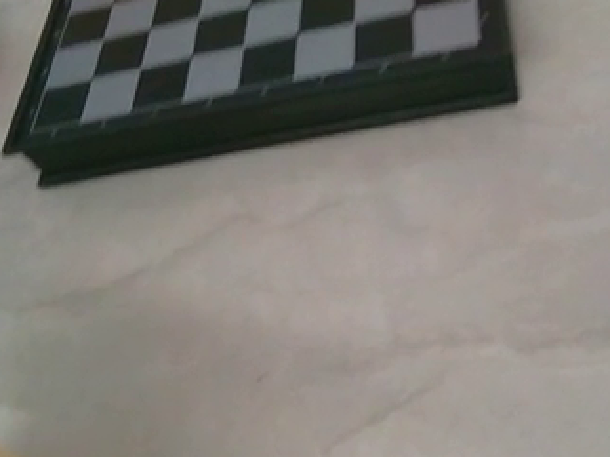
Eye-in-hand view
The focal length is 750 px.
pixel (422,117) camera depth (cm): 48.4
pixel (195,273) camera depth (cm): 48.6
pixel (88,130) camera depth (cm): 53.2
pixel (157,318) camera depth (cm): 47.7
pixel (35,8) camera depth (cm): 71.6
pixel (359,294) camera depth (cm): 43.4
